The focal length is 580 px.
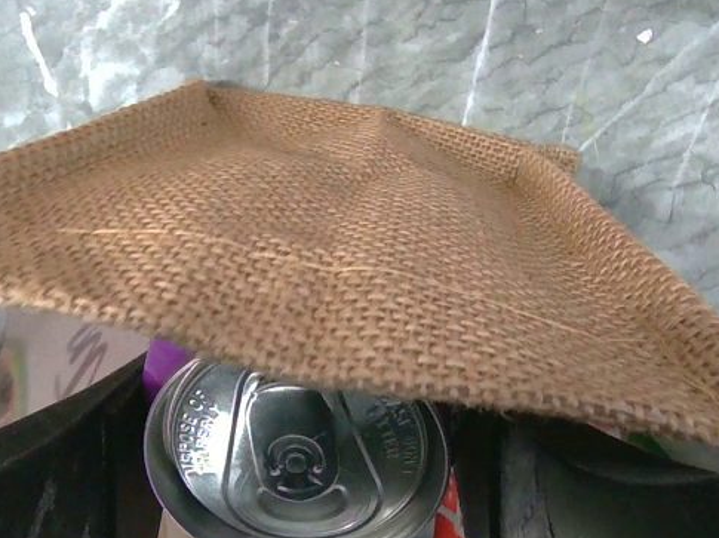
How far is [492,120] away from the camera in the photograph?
0.675 ft

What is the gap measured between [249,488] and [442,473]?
1.40 inches

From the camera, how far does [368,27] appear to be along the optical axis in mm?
201

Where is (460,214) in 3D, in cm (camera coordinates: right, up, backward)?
(2.2, 1.2, -12.7)

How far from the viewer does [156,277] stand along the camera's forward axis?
8.8 centimetres

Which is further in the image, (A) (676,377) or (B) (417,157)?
(B) (417,157)

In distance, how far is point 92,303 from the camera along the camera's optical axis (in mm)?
81

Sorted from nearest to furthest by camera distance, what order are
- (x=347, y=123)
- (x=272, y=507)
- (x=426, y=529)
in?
(x=272, y=507)
(x=426, y=529)
(x=347, y=123)

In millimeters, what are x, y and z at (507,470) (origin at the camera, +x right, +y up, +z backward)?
(23, -31, -90)

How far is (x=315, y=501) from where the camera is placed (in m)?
0.103

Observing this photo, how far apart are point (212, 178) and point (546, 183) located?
3.82 inches

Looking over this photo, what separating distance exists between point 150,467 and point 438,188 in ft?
0.290

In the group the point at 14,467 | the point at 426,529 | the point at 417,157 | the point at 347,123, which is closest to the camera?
the point at 14,467

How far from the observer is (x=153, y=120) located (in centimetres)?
16.9

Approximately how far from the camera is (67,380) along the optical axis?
0.541 ft

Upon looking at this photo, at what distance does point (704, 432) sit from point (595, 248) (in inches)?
2.46

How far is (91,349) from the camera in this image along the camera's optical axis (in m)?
0.175

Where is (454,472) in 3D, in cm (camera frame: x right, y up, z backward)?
(2.0, -4.4, -12.5)

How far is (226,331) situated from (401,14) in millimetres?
153

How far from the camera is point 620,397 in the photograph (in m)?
0.077

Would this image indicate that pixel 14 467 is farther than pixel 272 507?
No

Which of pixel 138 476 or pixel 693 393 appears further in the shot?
pixel 138 476
